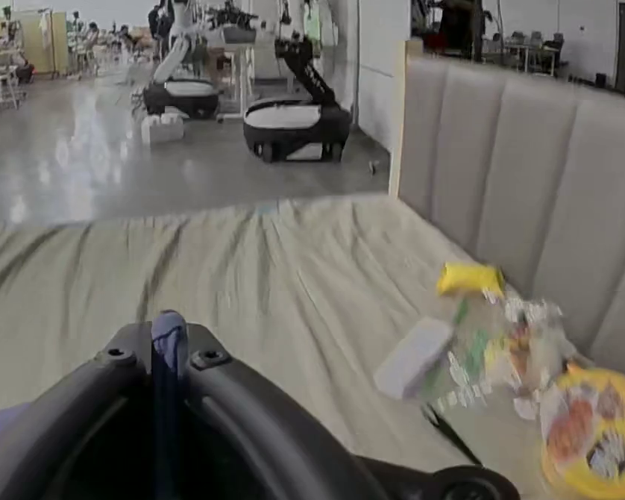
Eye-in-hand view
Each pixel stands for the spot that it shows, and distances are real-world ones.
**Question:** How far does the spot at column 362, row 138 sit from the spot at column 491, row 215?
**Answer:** 103.1 inches

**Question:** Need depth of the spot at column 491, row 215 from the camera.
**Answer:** 29.6 inches

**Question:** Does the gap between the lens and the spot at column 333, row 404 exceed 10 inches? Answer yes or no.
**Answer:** yes

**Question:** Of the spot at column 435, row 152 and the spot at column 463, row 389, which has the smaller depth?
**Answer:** the spot at column 463, row 389

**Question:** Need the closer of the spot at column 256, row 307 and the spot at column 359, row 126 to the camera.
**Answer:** the spot at column 256, row 307

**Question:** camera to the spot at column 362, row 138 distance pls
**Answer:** 127.9 inches

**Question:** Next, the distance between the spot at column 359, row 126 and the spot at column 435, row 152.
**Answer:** 104.6 inches

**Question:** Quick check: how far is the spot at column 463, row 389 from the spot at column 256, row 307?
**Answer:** 12.9 inches

